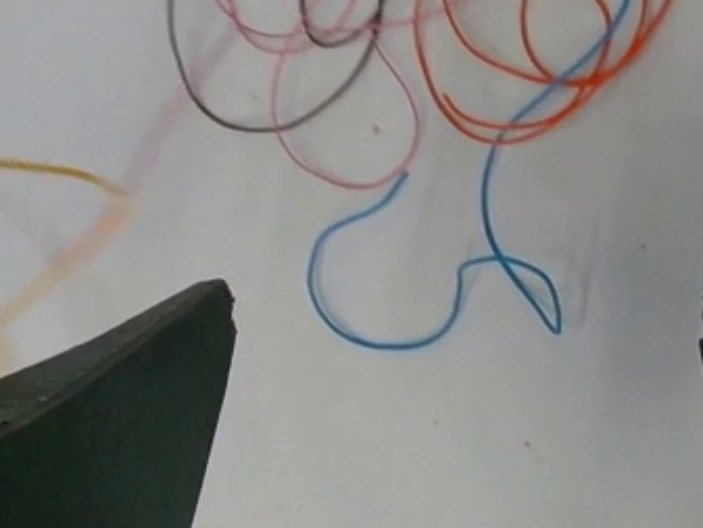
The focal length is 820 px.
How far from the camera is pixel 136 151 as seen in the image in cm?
42.9

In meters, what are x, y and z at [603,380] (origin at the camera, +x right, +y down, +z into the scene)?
(0.093, 0.043, 0.294)

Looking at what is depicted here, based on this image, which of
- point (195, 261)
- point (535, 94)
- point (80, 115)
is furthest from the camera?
point (80, 115)

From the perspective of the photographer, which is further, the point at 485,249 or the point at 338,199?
the point at 338,199

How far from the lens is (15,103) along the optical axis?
0.482 m

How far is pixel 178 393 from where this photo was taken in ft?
0.422

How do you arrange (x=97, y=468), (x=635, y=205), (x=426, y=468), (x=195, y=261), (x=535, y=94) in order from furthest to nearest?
(x=195, y=261) > (x=426, y=468) > (x=535, y=94) > (x=635, y=205) > (x=97, y=468)

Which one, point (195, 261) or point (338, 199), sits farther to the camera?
point (195, 261)

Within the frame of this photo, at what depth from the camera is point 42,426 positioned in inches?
3.62

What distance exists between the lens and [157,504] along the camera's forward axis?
0.122 metres

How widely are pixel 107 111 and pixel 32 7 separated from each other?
3.59 inches

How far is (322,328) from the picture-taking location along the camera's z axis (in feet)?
1.193

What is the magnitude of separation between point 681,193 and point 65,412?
23.9cm

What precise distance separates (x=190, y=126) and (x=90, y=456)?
0.323 meters

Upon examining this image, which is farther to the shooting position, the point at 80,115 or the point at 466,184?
the point at 80,115

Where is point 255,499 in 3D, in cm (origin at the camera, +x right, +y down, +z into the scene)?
(-4.1, 10.4, 38.1)

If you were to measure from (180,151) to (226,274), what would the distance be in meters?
0.068

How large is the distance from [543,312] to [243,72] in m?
0.186

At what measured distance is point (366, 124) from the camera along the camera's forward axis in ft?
1.160

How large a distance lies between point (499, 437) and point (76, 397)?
0.241m

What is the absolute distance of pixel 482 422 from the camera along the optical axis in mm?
321

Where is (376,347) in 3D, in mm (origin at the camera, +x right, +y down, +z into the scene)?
(11, 35, 348)

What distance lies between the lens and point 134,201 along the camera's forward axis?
0.428 meters
